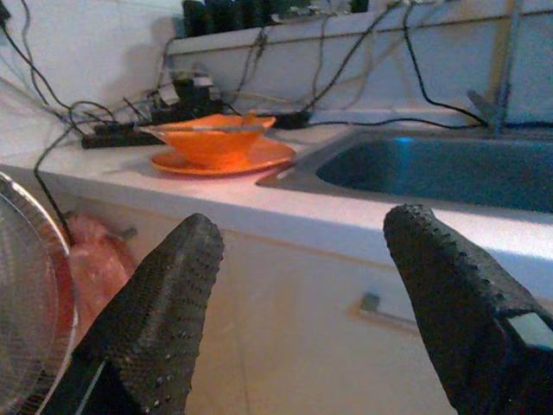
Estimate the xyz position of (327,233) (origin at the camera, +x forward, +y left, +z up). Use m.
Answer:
(0.338, -0.045, -0.025)

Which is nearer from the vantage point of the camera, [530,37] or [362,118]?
[530,37]

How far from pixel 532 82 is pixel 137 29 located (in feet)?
3.108

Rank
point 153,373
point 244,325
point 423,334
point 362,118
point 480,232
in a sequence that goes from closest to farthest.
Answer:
1. point 153,373
2. point 423,334
3. point 480,232
4. point 244,325
5. point 362,118

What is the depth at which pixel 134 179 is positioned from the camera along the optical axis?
523 mm

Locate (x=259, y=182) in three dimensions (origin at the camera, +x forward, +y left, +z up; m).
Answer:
(0.454, 0.026, 0.033)

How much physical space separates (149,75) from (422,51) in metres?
0.736

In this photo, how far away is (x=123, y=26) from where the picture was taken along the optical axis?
0.917m

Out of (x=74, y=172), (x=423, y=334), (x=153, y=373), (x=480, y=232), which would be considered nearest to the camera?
(x=153, y=373)

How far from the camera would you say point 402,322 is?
0.324 m

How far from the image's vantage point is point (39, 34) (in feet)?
2.522

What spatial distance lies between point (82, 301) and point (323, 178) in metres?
0.409

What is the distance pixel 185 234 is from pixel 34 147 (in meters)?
0.902

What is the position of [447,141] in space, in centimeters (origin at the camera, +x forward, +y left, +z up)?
(64.6, -31.1, 12.5)

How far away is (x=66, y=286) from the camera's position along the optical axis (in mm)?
525

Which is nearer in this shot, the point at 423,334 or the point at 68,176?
the point at 423,334

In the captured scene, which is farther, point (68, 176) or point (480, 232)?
point (68, 176)

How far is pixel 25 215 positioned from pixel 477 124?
807 millimetres

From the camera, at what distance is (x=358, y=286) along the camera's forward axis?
1.145 ft

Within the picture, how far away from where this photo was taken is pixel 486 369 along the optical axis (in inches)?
2.39

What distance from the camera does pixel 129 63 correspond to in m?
0.944

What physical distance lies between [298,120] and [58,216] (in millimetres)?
538

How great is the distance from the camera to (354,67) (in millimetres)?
761
